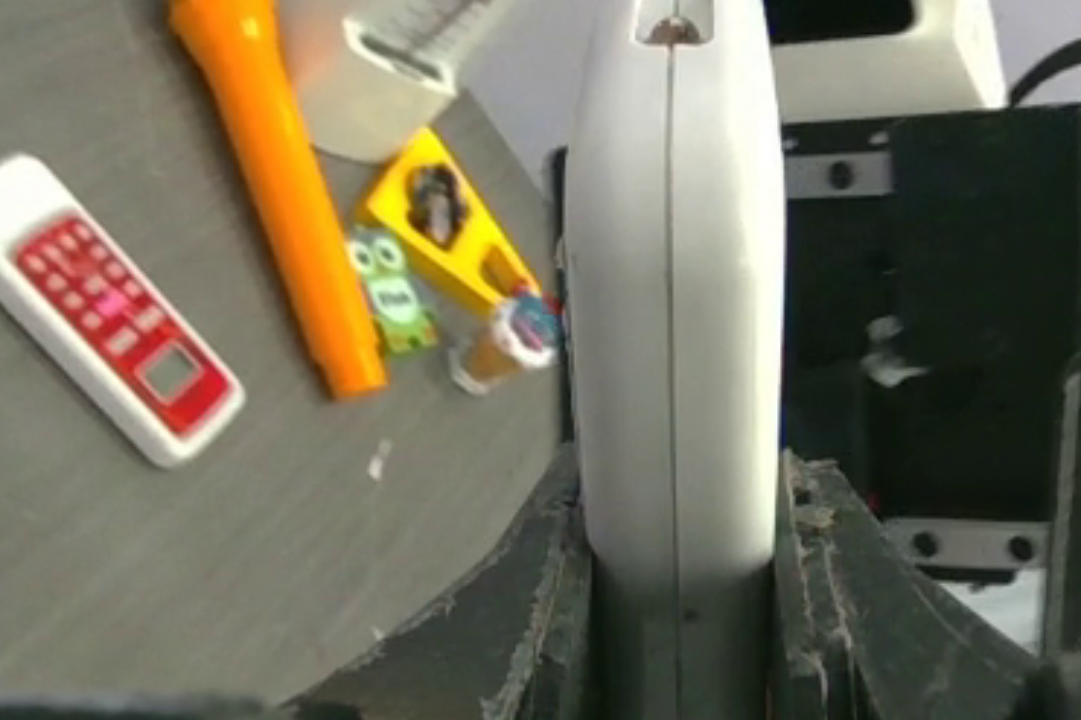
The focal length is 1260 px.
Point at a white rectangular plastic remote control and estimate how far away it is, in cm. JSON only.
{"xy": [13, 225], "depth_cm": 48.3}
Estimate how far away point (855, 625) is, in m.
0.090
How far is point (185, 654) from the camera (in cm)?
48.1
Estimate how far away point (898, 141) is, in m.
0.246
